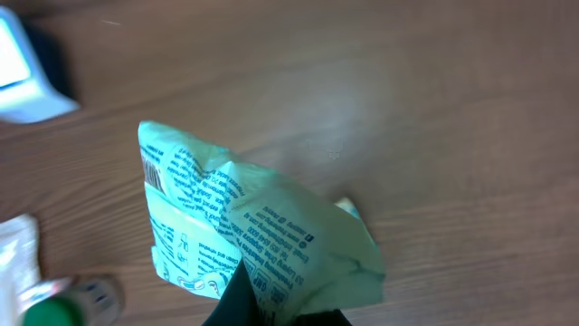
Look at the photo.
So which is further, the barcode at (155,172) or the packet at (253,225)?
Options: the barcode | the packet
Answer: the barcode
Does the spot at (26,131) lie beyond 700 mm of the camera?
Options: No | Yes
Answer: No
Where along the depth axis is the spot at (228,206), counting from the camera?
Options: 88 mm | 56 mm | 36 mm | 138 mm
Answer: 88 mm
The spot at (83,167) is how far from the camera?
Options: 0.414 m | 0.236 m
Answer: 0.414 m
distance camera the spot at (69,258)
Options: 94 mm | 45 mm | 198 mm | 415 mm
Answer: 415 mm
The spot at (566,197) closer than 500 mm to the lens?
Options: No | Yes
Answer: Yes
